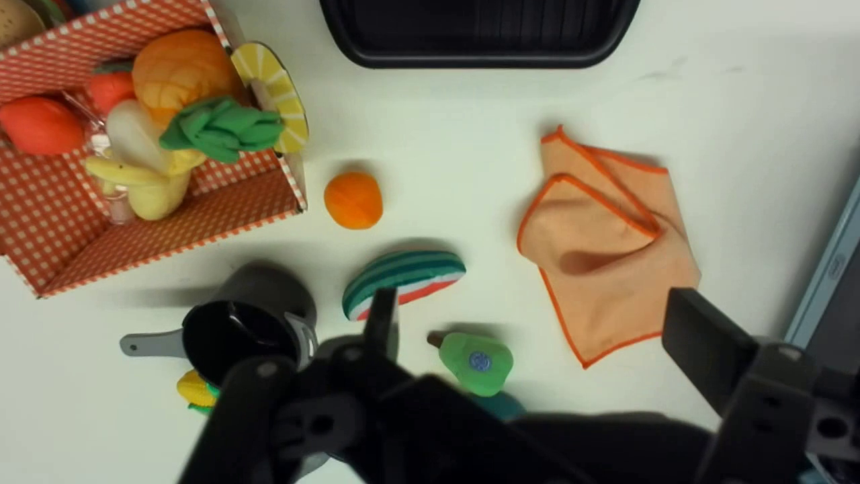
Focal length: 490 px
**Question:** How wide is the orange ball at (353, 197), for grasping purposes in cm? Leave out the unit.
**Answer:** 5

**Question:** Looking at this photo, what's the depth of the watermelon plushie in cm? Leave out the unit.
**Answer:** 48

